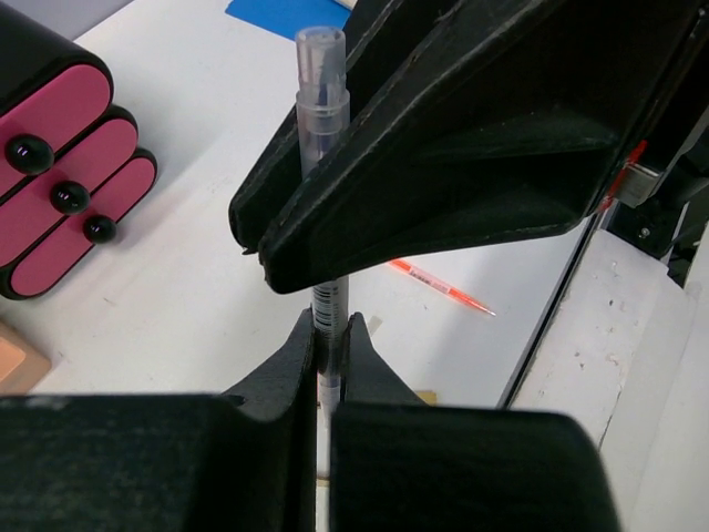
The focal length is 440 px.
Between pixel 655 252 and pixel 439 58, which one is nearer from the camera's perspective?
pixel 439 58

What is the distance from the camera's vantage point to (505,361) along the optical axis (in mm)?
446

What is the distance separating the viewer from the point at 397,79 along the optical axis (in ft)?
0.25

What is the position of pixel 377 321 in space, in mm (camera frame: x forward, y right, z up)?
(453, 25, -55)

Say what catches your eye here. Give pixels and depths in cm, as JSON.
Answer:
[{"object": "pen", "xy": [321, 112], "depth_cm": 7.8}, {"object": "black knobs", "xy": [28, 153], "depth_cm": 32.2}]

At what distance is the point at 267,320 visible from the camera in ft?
1.46

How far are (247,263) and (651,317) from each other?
0.46m

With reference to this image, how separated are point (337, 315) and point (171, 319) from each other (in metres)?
0.37

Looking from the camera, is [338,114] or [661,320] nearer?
[338,114]

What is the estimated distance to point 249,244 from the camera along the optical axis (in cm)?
9.5

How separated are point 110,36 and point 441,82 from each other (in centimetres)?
68.9

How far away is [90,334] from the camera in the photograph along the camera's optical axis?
425 mm

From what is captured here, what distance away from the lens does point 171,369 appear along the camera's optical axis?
41.7 centimetres

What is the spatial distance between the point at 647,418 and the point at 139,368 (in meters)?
0.52

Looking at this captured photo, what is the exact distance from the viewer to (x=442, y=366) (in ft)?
1.44

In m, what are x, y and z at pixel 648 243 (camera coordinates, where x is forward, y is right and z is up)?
(0.508, 0.350, 0.030)

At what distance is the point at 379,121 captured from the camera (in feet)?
0.25

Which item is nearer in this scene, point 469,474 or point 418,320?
point 469,474
